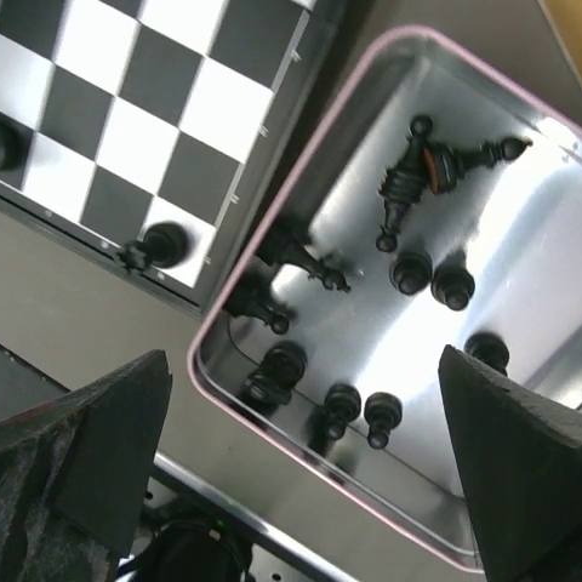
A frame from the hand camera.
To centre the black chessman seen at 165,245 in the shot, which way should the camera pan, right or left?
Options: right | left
left
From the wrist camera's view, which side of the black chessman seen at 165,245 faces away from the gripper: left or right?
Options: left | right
left
